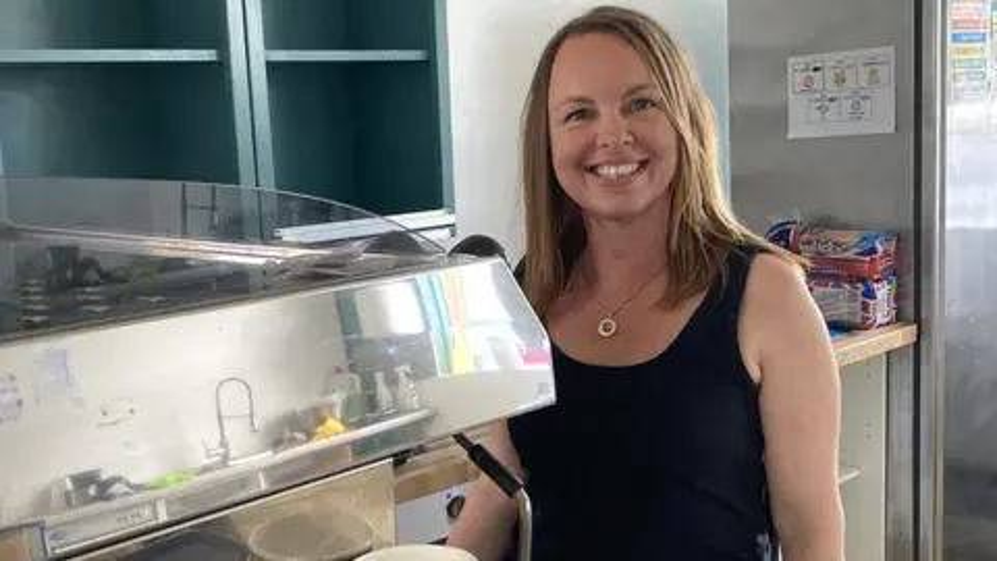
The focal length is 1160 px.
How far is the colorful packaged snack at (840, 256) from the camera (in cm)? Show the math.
Opposite edges: (797, 247), (897, 253)
True size ≈ 21.3 cm
Size in pixels = √((897 − 797)² + (253 − 247)²) = 100 px
Depth = focal length × true size / size in pixels = 1160 × 21.3 / 100 = 247.1 cm
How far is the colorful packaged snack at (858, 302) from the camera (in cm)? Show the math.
Opposite edges: (812, 295), (897, 291)
True size ≈ 17.8 cm
Size in pixels = √((897 − 812)² + (295 − 291)²) = 85 px
Depth = focal length × true size / size in pixels = 1160 × 17.8 / 85 = 242.9 cm
